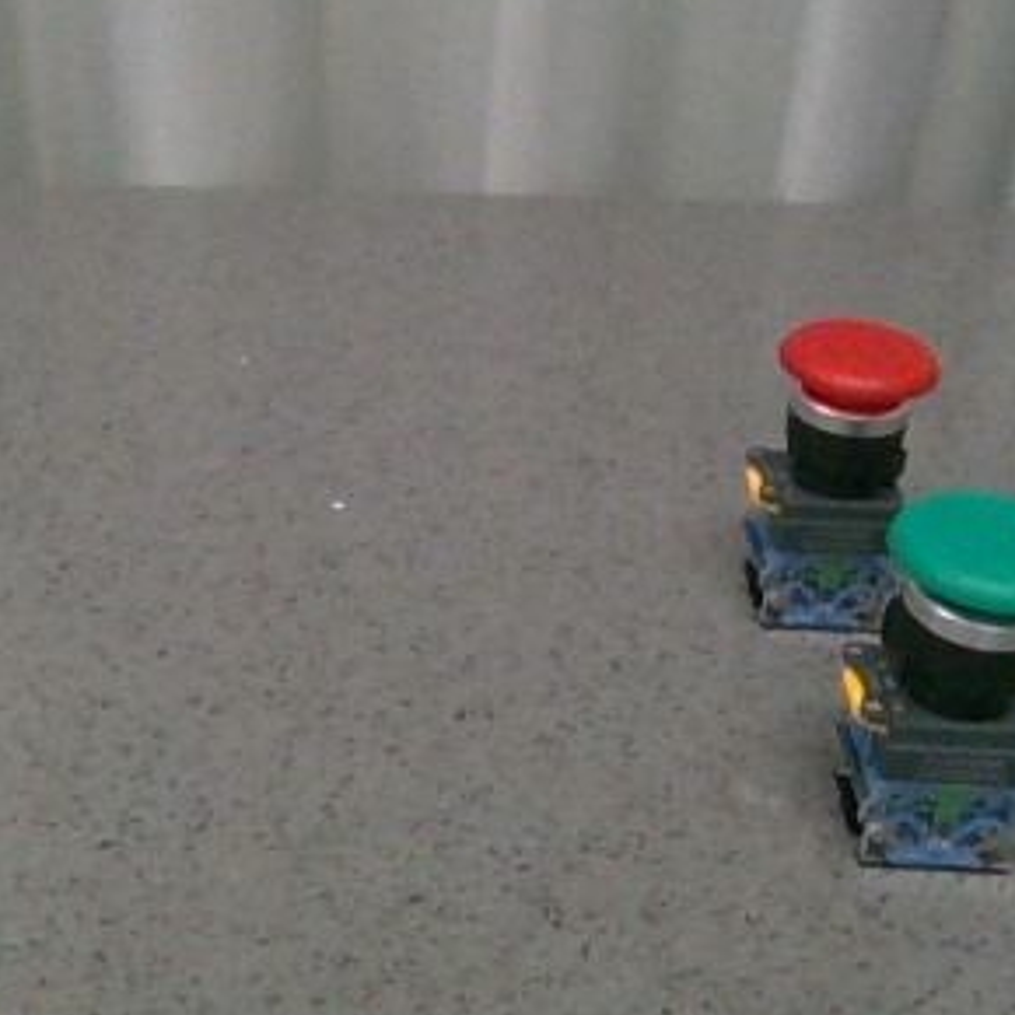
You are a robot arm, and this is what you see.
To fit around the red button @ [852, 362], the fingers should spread 36 mm.
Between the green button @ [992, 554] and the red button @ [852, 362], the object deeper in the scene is the red button.
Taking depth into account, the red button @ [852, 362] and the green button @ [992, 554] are 94 mm apart.
